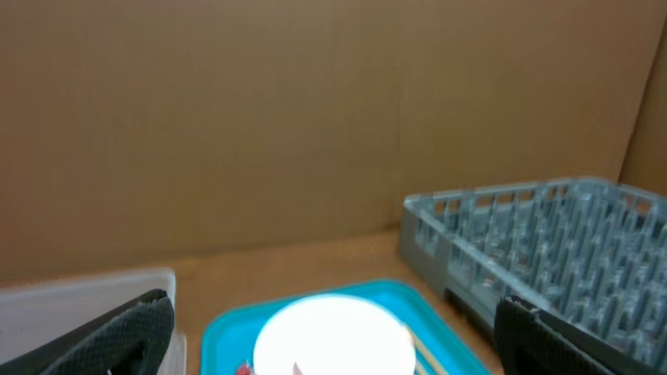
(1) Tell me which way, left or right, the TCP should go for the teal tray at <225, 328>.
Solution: For alignment with the teal tray at <225, 328>, the direction of travel is left.
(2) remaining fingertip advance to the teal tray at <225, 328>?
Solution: The approach-axis offset between the TCP and the teal tray at <225, 328> is 24.9 centimetres.
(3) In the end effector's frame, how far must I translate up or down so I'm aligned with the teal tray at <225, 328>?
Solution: The up/down offset of the teal tray at <225, 328> from the tool axis, in the end effector's frame, is 29.2 centimetres down.
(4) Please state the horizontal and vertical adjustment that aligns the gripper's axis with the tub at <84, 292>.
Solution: The alignment correction needed for the tub at <84, 292> in the gripper's frame is 28.1 centimetres to the left and 19.9 centimetres down.
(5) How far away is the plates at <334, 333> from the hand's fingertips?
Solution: The Euclidean distance from the gripper fingertips to the plates at <334, 333> is 37.1 centimetres.
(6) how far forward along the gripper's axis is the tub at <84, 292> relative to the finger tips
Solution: The approach depth from the fingertips to the tub at <84, 292> is about 21.6 centimetres.
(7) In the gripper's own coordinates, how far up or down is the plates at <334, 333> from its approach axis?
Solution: For the arm to point straight at the plates at <334, 333>, its up/down shift in the gripper's own frame is 28.6 centimetres down.
